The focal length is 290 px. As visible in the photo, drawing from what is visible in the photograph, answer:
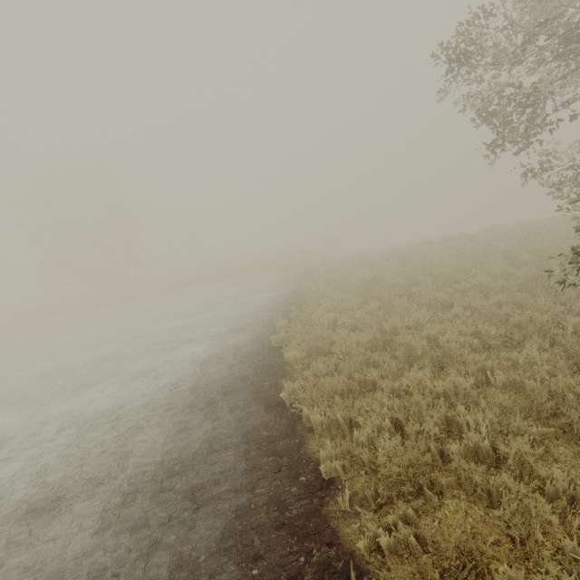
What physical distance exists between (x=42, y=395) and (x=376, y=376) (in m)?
10.3

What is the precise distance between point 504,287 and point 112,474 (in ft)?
32.5

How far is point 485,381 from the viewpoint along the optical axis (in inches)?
197

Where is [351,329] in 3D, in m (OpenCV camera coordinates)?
(1.72, 1.11, 8.16)

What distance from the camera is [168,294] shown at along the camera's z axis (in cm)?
2608

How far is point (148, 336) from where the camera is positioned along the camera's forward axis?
44.0ft

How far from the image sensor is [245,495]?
3.81 m

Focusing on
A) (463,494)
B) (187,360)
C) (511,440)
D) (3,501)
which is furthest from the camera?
(187,360)

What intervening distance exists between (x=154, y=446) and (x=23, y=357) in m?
15.2

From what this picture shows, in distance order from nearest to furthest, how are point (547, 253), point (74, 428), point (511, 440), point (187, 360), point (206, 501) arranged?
1. point (511, 440)
2. point (206, 501)
3. point (74, 428)
4. point (187, 360)
5. point (547, 253)

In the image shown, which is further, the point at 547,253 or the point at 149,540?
the point at 547,253

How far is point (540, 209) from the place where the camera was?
31594mm

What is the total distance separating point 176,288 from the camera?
28922mm

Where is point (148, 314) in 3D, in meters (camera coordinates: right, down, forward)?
(-9.46, 1.60, 19.34)

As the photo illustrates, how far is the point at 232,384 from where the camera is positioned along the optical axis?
687 cm

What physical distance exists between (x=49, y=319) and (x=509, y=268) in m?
34.3

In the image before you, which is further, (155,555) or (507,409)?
(507,409)

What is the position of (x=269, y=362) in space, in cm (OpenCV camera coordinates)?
(-53, 191, 757)

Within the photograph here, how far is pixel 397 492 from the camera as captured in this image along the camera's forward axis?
338 cm

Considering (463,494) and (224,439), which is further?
(224,439)

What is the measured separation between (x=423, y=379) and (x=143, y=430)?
544 cm
